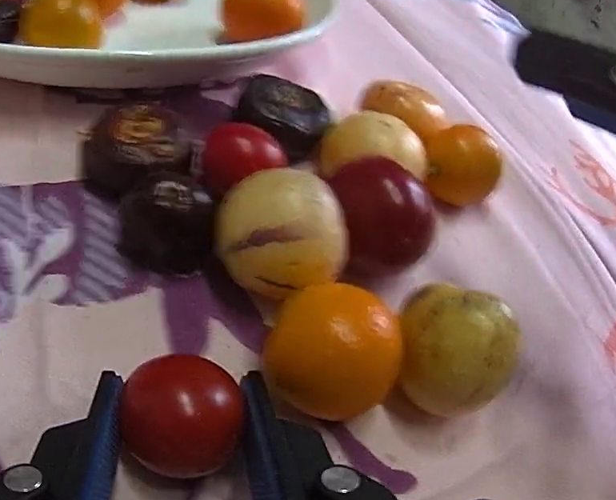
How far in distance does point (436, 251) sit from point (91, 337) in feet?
0.434

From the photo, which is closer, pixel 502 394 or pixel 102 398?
pixel 102 398

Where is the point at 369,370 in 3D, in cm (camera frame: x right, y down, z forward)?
(1.6, 2.9, 11.9)

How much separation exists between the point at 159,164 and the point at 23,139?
0.067 m

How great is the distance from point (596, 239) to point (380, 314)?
0.183 metres

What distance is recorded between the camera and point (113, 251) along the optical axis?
0.487ft

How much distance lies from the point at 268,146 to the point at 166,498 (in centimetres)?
11.6

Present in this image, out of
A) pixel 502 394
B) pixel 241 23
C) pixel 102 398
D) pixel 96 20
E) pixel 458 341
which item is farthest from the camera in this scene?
pixel 241 23

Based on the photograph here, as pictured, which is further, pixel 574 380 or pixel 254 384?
pixel 574 380

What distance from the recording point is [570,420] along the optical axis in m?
0.157

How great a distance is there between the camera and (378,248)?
0.152 metres

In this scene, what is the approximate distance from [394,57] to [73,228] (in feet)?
0.792

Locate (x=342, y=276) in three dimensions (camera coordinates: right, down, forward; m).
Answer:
(0.012, 0.009, 0.169)

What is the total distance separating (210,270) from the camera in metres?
0.155

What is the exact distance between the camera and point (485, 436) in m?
0.144

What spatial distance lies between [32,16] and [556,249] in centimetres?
25.8

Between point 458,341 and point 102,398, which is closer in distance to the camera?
point 102,398

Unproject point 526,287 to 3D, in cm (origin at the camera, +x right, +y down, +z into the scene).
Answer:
(9.4, 1.5, 19.4)

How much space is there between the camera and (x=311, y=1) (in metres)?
0.272

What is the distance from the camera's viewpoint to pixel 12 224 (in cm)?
14.2

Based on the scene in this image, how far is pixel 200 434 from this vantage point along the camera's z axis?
9.8 centimetres

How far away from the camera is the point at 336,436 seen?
13.1 centimetres

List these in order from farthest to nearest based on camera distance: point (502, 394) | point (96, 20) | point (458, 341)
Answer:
point (96, 20) > point (502, 394) > point (458, 341)
